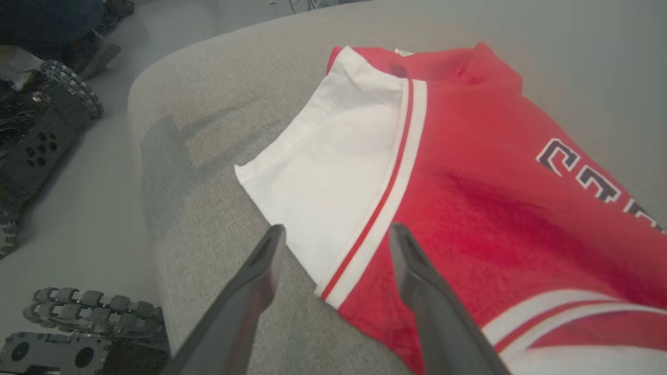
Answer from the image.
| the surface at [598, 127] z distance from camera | 224mm |
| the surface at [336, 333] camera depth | 145mm |
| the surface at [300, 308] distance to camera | 154mm |
